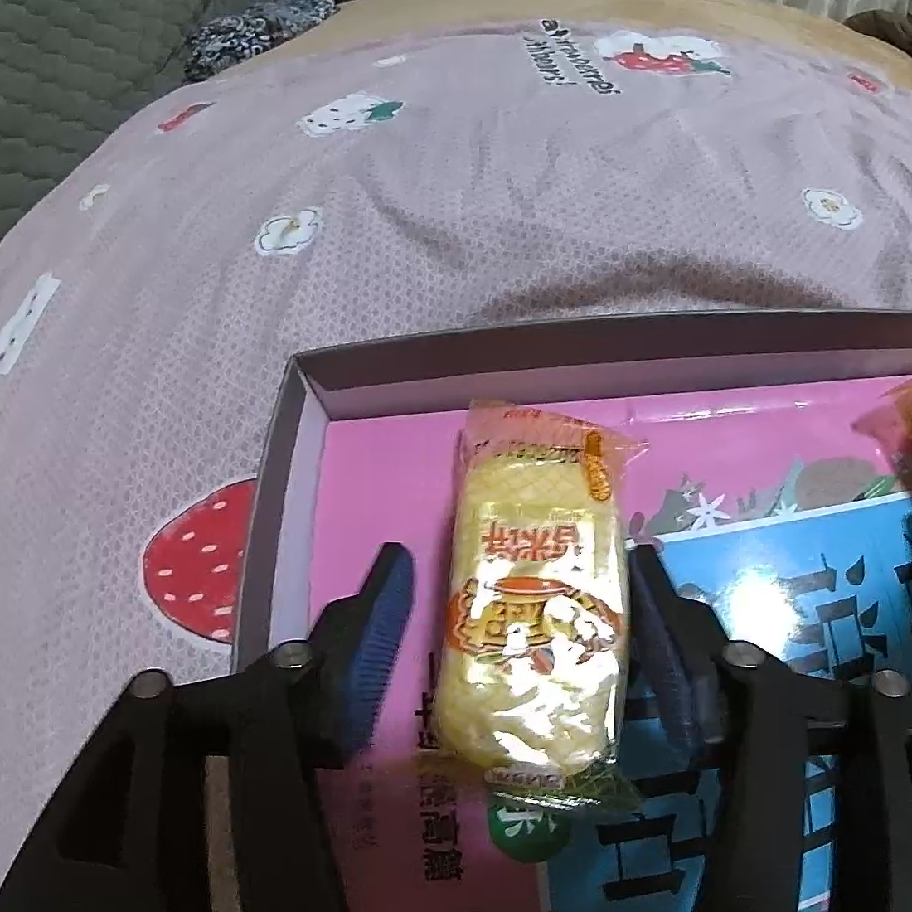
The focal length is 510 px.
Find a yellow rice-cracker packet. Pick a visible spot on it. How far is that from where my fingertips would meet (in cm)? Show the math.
Where the fingertips would meet: at (522, 556), depth ≈ 13.1 cm
Yellow rice-cracker packet: at (533, 672), depth ≈ 9.5 cm
Forward = object depth − fingertip depth = 9.5 − 13.1 = -3.6 cm
Right of the fingertips ≈ 0.2 cm
Down from the fingertips ≈ 1.6 cm
Distance = √(forward² + right² + down²) = √((-3.6)² + 0.2² + 1.6²) = 3.9 cm
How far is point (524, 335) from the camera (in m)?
0.14
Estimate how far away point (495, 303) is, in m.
0.18
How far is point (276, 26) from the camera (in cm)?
61.8
